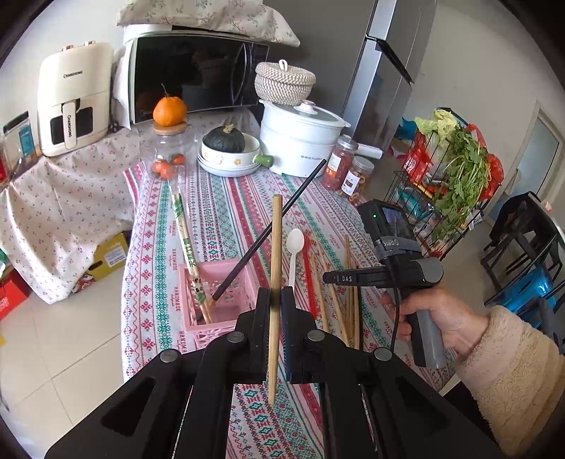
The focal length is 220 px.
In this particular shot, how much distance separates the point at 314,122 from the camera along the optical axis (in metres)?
0.462

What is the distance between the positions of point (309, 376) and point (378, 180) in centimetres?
179.0

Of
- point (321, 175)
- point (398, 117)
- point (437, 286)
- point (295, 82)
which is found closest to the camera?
point (437, 286)

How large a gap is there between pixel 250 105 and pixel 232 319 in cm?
72.2

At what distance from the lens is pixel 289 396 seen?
8.73 inches

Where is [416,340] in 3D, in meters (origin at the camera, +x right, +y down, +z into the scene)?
(0.169, 0.123, 0.199)

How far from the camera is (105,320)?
0.473 metres

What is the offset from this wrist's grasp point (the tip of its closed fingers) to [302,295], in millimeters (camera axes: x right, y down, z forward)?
(43, 57, 209)

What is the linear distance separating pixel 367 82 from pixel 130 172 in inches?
32.45

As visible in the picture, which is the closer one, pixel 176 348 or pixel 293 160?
pixel 176 348

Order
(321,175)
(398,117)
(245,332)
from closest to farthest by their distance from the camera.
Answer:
(245,332) < (321,175) < (398,117)

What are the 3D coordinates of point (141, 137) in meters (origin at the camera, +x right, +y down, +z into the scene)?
(-0.392, -0.295, 0.491)

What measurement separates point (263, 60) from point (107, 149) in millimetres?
577

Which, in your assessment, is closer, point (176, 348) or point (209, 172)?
point (176, 348)

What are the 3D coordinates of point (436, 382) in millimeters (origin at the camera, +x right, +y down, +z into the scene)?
(286, 257, 241)

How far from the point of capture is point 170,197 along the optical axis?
43.2 centimetres

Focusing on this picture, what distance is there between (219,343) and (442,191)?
611 millimetres

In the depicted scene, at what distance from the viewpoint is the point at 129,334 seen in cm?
22.5

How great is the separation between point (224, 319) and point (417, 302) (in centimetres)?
24.4

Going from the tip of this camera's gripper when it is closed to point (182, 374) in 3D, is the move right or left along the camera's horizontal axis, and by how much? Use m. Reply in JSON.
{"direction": "left", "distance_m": 0.034}

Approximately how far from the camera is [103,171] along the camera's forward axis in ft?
1.476

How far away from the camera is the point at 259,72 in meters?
0.460

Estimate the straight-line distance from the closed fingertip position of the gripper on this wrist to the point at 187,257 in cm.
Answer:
12.1

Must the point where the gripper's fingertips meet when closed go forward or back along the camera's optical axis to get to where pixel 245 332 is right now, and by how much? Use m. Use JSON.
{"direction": "back", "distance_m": 0.044}

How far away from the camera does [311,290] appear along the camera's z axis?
34.9 centimetres

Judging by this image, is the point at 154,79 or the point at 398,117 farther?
the point at 398,117

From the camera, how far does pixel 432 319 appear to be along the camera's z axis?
192 mm
